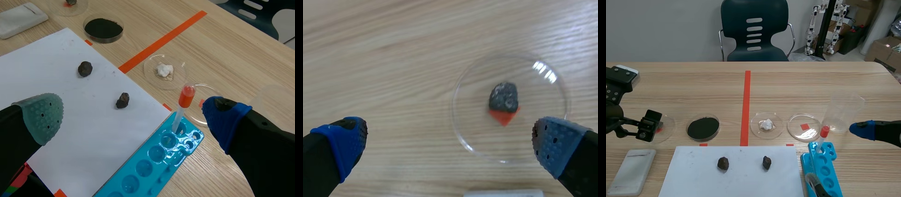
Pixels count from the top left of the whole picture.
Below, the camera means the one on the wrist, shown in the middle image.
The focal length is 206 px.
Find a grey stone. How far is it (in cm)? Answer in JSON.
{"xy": [503, 95], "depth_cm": 15.6}
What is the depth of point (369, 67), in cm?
22.4
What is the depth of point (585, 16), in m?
0.154
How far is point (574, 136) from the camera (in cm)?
7.9
